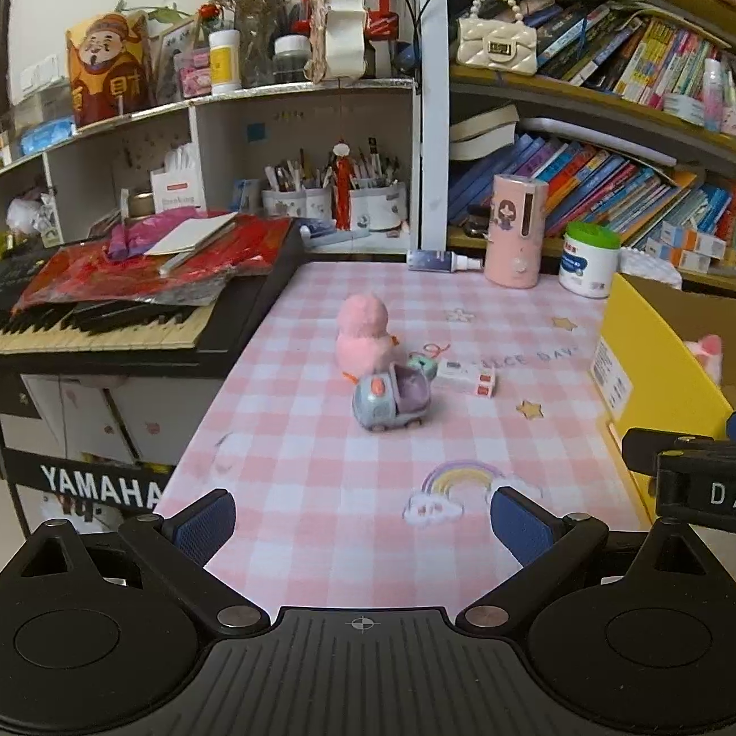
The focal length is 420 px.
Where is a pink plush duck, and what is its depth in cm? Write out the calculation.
Position in the image: (364, 349)
Endpoints: (335, 345), (386, 327)
Size in pixels = √((386 - 335)² + (345 - 327)²) = 54 px
Actual size ≈ 4.9 cm
Depth = focal length × actual size / size in pixels = 420 × 4.9 / 54 = 38.1 cm
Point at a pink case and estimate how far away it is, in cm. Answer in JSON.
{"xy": [518, 200], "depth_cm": 51.9}
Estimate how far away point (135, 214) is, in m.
0.823
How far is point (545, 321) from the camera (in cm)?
51.5
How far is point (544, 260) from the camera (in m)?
0.691
